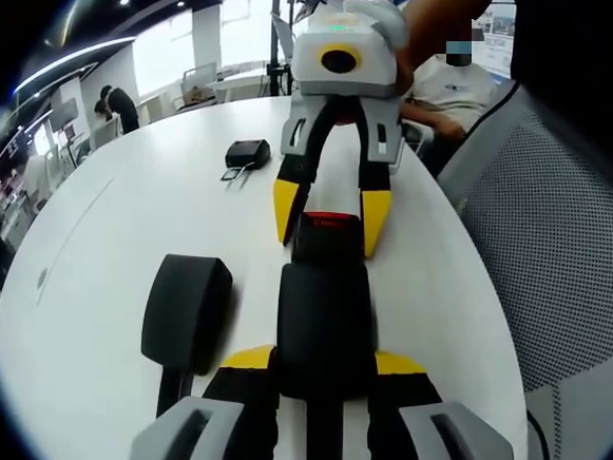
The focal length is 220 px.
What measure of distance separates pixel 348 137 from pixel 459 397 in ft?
1.228

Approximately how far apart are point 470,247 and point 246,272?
0.672ft

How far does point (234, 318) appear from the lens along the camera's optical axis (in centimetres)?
13.6

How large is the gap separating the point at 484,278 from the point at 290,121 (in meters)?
0.219

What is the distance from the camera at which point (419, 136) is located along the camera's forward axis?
73.3 centimetres

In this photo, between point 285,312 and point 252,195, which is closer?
point 285,312

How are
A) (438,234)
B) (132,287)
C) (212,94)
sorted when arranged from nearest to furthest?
(132,287) < (438,234) < (212,94)

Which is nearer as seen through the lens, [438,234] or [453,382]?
[453,382]

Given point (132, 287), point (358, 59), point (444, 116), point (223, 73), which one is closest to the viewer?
point (358, 59)

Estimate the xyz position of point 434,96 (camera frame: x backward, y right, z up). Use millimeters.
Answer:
(-706, 523, 580)

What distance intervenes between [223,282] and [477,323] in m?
0.188

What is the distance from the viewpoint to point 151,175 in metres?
0.299

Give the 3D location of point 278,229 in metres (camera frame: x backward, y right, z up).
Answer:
(-0.176, -0.023, 0.000)

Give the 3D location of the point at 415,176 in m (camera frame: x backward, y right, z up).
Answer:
(-0.262, 0.141, 0.072)

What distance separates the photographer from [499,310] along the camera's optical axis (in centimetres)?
12.3

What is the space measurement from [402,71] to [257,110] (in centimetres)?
46.9

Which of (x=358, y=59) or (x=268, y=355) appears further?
(x=358, y=59)

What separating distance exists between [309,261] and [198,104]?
103.24 inches

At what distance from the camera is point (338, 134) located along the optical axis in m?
0.362

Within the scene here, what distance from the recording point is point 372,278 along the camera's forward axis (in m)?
0.156

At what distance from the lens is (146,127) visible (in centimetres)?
64.2

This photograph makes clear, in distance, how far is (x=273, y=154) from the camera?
12.04 inches

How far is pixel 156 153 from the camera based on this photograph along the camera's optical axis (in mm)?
375
